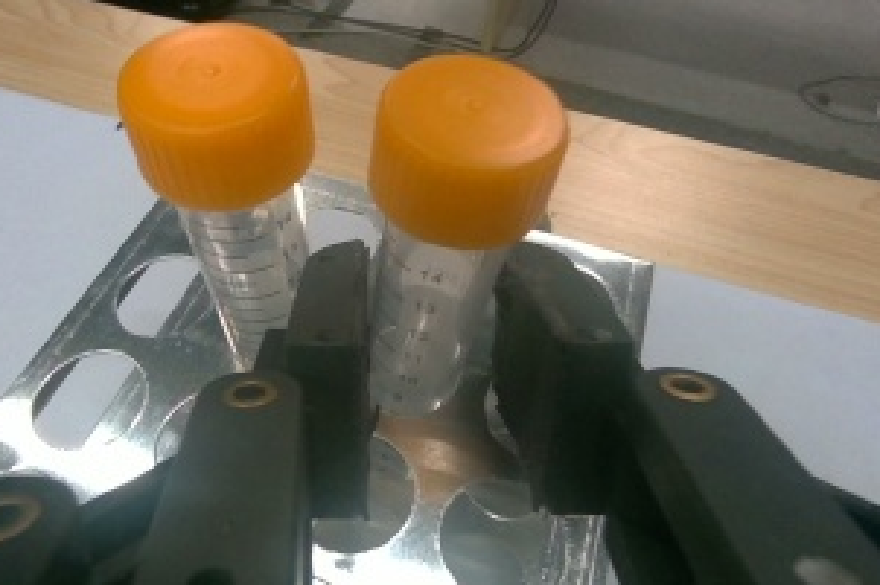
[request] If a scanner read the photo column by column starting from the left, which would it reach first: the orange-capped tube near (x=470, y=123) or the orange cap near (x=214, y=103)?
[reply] the orange cap
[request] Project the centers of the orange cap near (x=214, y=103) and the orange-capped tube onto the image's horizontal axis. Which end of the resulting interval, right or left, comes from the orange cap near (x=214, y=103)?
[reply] left
